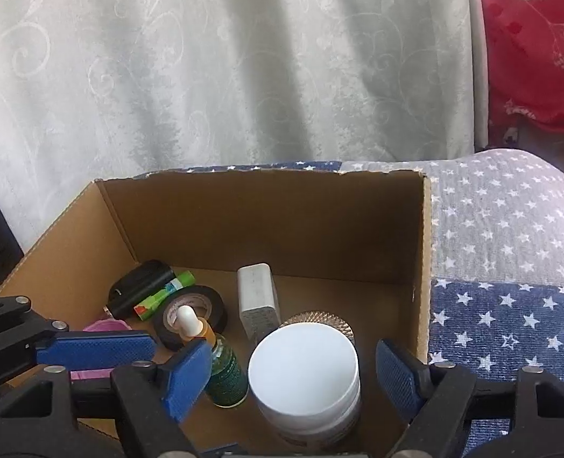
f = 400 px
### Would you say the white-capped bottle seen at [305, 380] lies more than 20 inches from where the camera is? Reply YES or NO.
NO

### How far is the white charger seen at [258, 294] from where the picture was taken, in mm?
Somewhere near 307 millimeters.

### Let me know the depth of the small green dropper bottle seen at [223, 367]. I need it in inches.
Approximately 10.0 inches.

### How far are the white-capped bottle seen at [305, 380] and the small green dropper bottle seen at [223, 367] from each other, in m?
The distance is about 0.111 meters.

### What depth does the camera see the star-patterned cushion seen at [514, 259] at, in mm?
332 millimeters or so.

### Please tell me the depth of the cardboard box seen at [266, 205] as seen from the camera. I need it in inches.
Its depth is about 13.0 inches.

